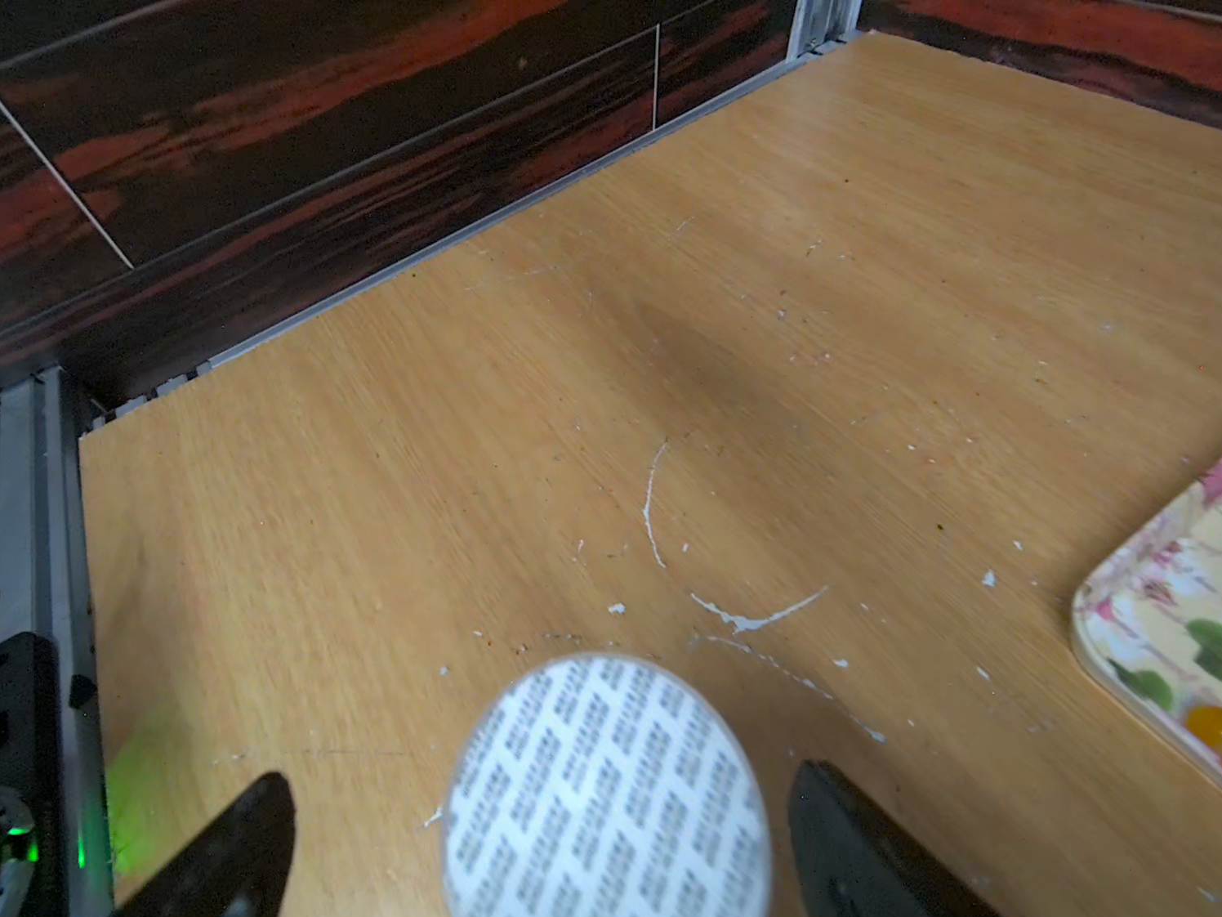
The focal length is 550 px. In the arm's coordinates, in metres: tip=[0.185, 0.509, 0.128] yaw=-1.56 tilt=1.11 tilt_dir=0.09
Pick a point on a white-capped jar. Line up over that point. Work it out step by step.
White-capped jar: at (605, 815)
Spot straight below the gripper: (535, 798)
Offset right in the image ≈ 0.012 m
Offset up in the image ≈ -0.002 m
Image right, in the arm's axes = (cos(yaw), sin(yaw)) = (cos(-1.56), sin(-1.56)) = (0.011, -1.000)
Image up, in the arm's axes = (-sin(yaw), cos(yaw)) = (1.000, 0.011)
Move = offset right · image right + offset up · image up = 0.012 · (0.011, -1.000) + (-0.002) · (1.000, 0.011) = (-0.002, -0.012) m
Goal = tip + move = (0.185, 0.509) + (-0.002, -0.012) = (0.183, 0.497) m
Distance to move = √((-0.002)² + (-0.012)²) = 0.012 m
Lined up to begin with (within 0.02 m)? 0.012 < 0.02, so yes
